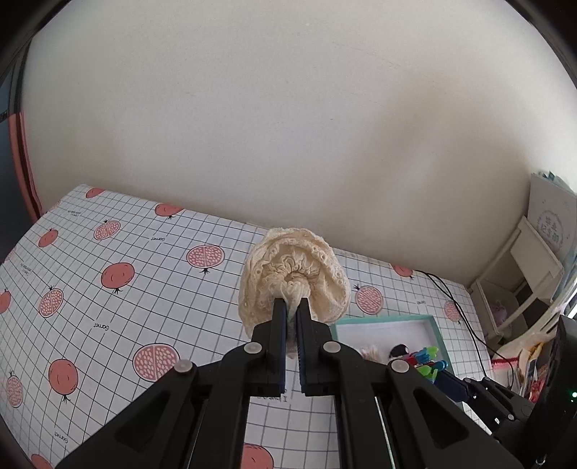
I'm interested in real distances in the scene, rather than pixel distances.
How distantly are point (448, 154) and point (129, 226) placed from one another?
0.716 meters

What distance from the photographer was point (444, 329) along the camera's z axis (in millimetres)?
376

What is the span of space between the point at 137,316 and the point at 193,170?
1.161 feet

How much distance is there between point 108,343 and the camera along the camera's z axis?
22.3 cm

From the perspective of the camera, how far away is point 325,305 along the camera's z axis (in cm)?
13.7

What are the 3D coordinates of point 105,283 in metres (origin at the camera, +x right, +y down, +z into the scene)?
(-0.319, 0.060, 0.289)

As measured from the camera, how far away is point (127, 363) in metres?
0.217

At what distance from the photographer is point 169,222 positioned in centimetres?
43.5

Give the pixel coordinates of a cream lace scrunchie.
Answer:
[294, 274]

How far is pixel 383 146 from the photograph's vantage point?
1.250ft

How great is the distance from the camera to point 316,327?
98 mm

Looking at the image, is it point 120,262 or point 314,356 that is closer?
point 314,356

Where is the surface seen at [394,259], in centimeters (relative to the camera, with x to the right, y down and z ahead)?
(29.3, 2.8, 55.3)

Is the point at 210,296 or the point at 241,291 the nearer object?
the point at 241,291

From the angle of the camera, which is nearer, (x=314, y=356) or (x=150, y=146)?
(x=314, y=356)

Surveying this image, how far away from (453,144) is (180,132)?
0.608 meters

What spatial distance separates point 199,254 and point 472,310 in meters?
0.702

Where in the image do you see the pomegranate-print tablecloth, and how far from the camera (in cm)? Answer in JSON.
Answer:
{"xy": [108, 289], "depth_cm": 28.5}

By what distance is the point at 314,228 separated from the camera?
53.2 cm
